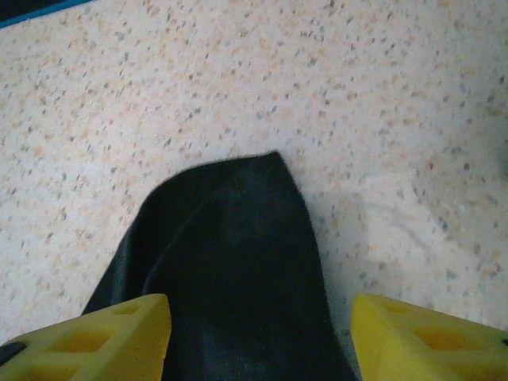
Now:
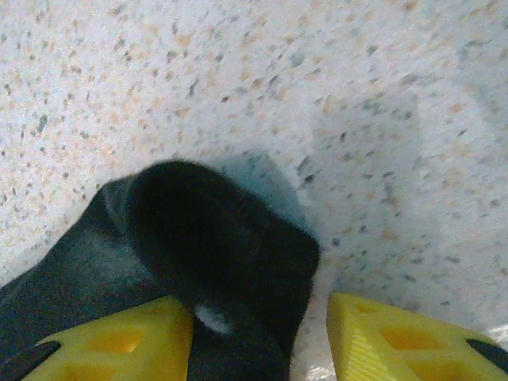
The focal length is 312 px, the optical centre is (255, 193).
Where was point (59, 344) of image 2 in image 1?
on the gripper
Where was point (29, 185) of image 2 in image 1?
out of view
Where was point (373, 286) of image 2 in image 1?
moved
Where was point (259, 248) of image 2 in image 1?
moved
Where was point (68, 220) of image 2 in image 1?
out of view
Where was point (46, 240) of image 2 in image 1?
out of view
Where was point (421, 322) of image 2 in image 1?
on the gripper
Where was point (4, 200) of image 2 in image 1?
out of view
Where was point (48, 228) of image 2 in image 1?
out of view
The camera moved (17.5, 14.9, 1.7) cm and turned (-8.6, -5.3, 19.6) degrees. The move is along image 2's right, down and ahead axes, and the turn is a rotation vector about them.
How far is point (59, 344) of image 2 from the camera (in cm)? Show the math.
Same point in image 1: it moves with the camera, so can't triangulate
Depth by eye ≈ 6.3 cm
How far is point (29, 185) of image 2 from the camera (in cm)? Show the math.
Same point in image 1: out of view, so can't triangulate
Depth by eye ≈ 12.5 cm
